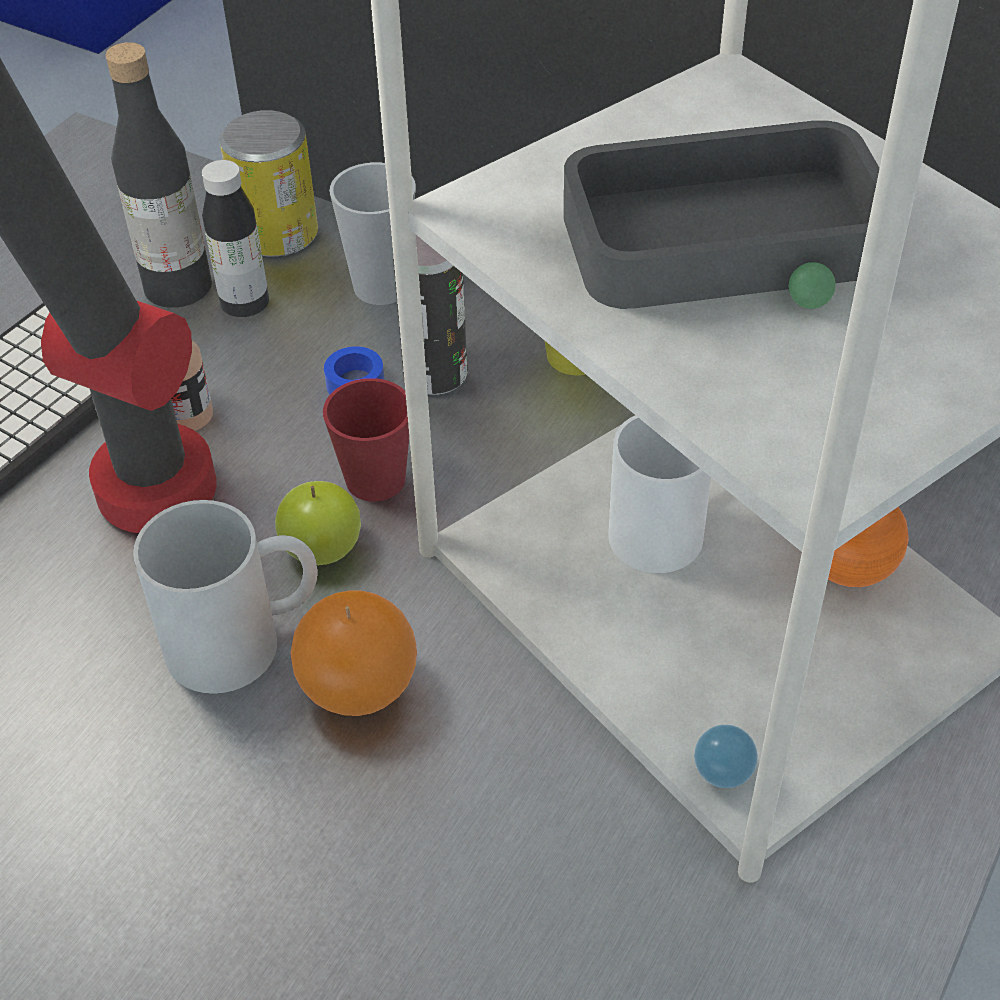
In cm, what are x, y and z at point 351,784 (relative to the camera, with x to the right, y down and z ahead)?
(-9.7, 18.7, 99.0)

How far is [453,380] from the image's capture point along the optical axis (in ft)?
4.021

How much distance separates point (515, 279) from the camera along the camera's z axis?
2.769ft

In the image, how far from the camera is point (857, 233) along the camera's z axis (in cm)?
81.3

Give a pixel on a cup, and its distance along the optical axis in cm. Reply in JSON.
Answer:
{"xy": [369, 417], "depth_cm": 115.9}

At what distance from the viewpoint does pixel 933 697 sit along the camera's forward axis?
3.320ft

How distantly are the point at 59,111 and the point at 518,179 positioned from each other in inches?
88.14

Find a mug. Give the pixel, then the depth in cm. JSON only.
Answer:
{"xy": [223, 614], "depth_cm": 98.2}

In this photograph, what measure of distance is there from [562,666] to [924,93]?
0.583 meters

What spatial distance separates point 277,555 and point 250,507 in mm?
55

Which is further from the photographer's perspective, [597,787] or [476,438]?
[476,438]

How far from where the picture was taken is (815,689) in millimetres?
1018

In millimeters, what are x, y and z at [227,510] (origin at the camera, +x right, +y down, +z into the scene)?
(-182, 7, 1008)

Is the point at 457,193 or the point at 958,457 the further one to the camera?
the point at 457,193

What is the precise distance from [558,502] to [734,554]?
0.137m

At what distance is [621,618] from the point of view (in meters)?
1.061

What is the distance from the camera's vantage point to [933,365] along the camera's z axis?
791mm

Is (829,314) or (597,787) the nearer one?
(829,314)

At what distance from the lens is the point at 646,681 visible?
3.362 feet
